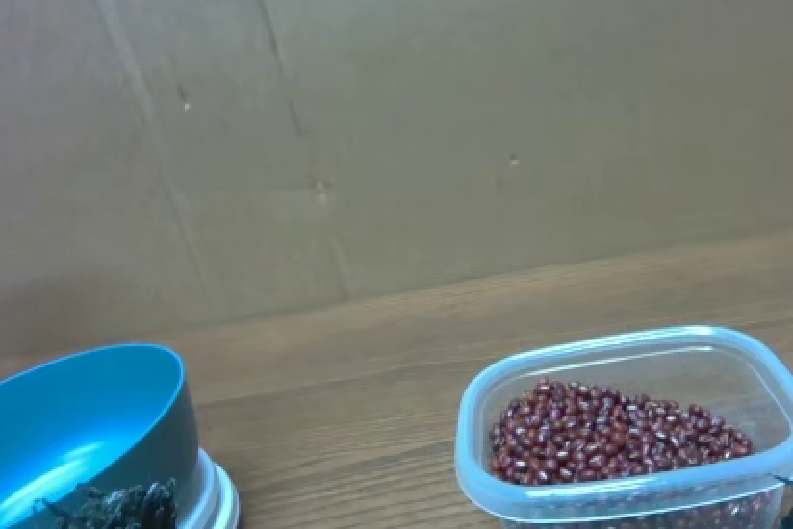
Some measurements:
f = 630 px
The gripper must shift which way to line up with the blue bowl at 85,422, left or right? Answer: left
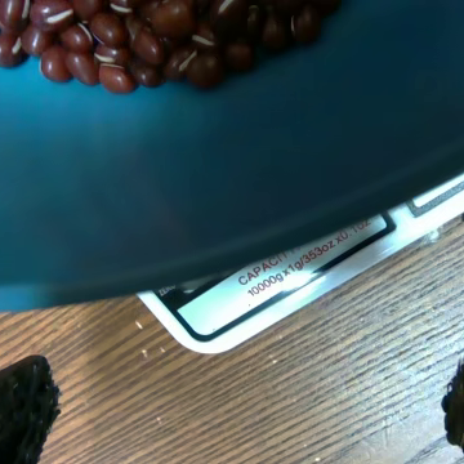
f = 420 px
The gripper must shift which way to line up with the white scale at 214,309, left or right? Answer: left
